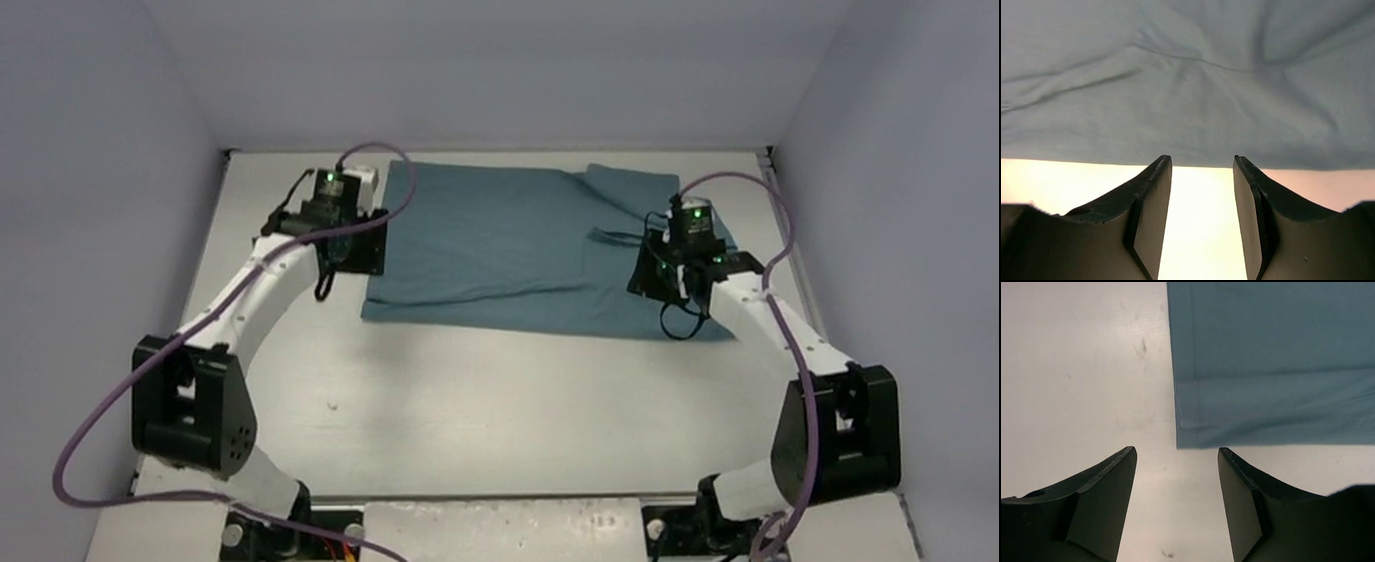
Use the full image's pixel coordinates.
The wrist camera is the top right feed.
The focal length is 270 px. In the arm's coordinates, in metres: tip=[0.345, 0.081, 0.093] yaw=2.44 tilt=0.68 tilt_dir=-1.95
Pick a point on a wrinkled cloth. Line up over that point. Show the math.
Wrinkled cloth: at (1204, 63)
Where the gripper would land: (1230, 123)
Gap right in the picture ≈ -0.024 m
Gap up in the picture ≈ 0.053 m
Picture right, in the arm's axes = (cos(yaw), sin(yaw)) = (cos(2.44), sin(2.44)) = (-0.764, 0.645)
Picture up, in the arm's axes = (-sin(yaw), cos(yaw)) = (-0.645, -0.764)
Move = gap right × picture right + gap up × picture up = -0.024 × (-0.764, 0.645) + 0.053 × (-0.645, -0.764) = (-0.016, -0.056) m
Goal = tip + move = (0.345, 0.081) + (-0.016, -0.056) = (0.329, 0.025) m
Length of the move = √((-0.016)² + (-0.056)²) = 0.058 m
Lined up before moving (within 0.02 m)? 0.058 ≥ 0.02, so no
